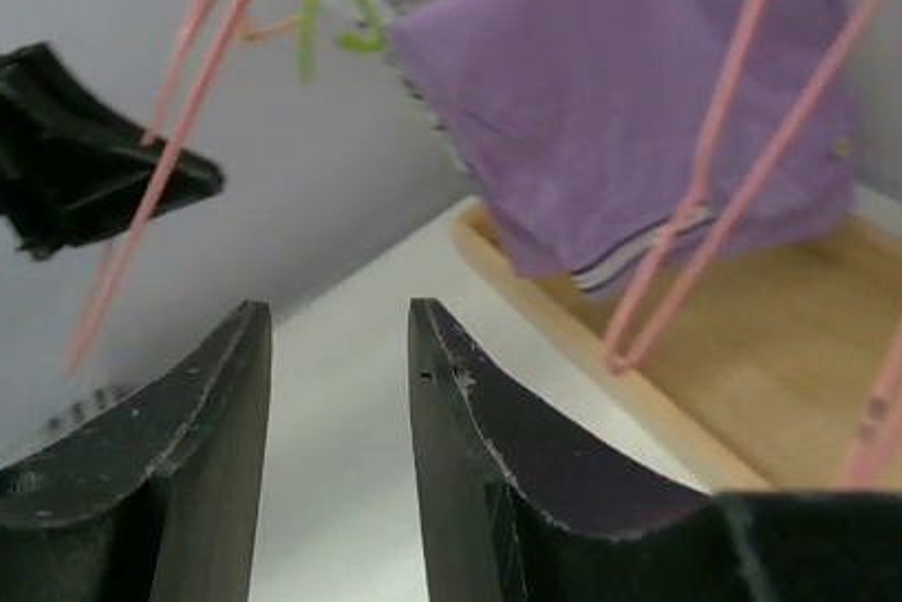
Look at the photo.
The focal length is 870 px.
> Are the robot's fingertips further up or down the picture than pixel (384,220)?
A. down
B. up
A.
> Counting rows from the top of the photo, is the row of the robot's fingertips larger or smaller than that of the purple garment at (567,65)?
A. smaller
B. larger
B.
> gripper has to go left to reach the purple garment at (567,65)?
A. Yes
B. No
B.
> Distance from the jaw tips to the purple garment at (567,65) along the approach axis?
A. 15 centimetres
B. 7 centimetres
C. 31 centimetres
C.
